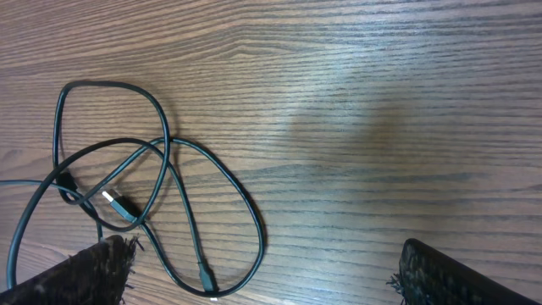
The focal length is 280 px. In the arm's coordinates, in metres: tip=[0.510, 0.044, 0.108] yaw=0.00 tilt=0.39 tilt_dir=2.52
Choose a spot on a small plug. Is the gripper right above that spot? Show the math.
Small plug: at (124, 207)
Spot straight below the gripper: (319, 169)
Error right in the picture ≈ -0.182 m
Error up in the picture ≈ -0.054 m
Picture right, in the arm's axes = (cos(yaw), sin(yaw)) = (cos(0.00), sin(0.00)) = (1.000, 0.000)
Picture up, in the arm's axes = (-sin(yaw), cos(yaw)) = (0.000, 1.000)
Move = error right * picture right + error up * picture up = -0.182 * (1.000, 0.000) + (-0.054) * (0.000, 1.000) = (-0.182, -0.054) m
Target = tip + move = (0.510, 0.044) + (-0.182, -0.054) = (0.328, -0.010) m
Length of the move = sqrt((-0.182)^2 + (-0.054)^2) = 0.190 m
Lined up (within 0.02 m)? 0.190 >= 0.02, so no
